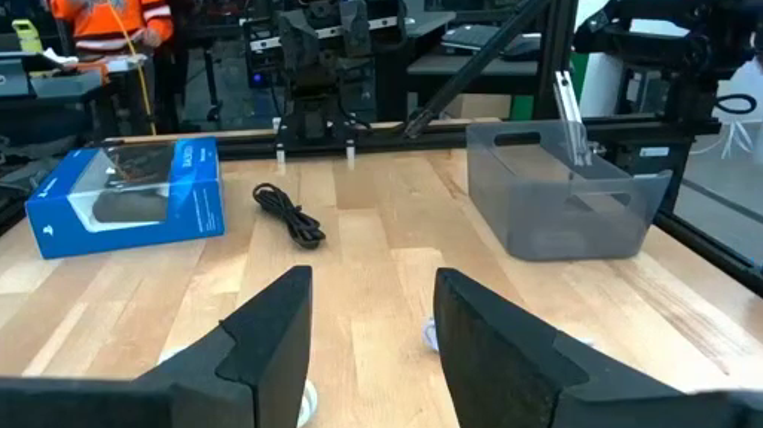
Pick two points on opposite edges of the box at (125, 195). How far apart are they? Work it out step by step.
Real size: about 19.0 cm
Opposite edges: (26, 209), (220, 183)
Apparent size = sqrt((220 - 26)^2 + (209 - 183)^2) = 196 px
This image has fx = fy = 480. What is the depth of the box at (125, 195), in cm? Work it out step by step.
Distance from the camera = focal length * real size / apparent size = 480 * 19.0 / 196 = 46.5 cm
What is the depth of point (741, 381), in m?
0.31
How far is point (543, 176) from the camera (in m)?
0.55
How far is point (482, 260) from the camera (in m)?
0.45
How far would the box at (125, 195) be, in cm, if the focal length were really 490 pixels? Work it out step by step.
Distance from the camera = focal length * real size / apparent size = 490 * 19.0 / 196 = 47.5 cm
